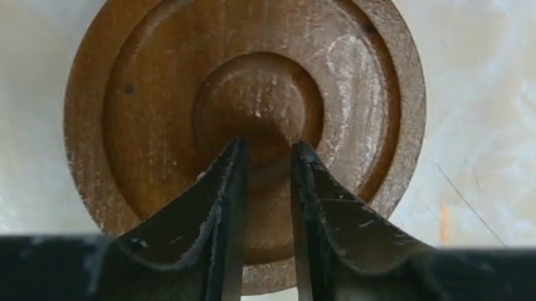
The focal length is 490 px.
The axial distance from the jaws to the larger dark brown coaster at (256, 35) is 24 mm.
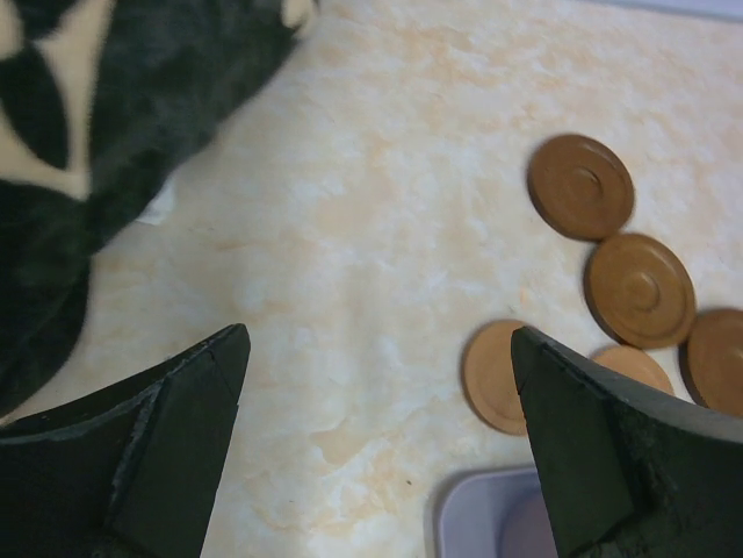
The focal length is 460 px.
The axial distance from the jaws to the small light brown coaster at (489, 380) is 86 mm.
